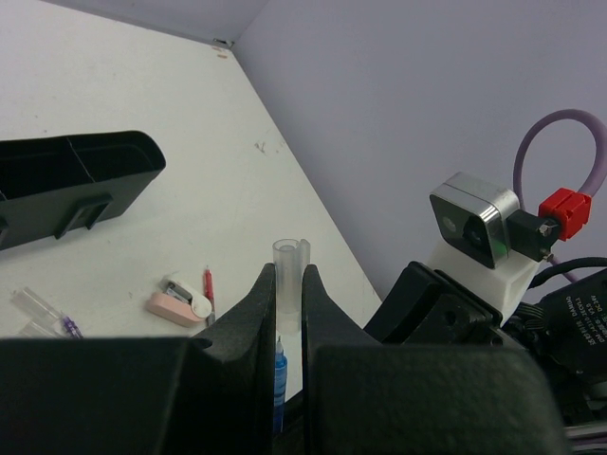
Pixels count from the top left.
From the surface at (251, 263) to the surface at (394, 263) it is 34.8 cm.
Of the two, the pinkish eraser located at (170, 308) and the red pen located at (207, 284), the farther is the red pen.
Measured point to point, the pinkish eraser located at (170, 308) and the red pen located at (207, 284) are 7.7 cm apart.
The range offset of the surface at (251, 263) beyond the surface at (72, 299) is 19.6 cm.
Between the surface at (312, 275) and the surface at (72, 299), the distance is 32.2 cm.
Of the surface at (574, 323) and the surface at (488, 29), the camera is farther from the surface at (488, 29).
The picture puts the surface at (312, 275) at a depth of 13.5 cm.
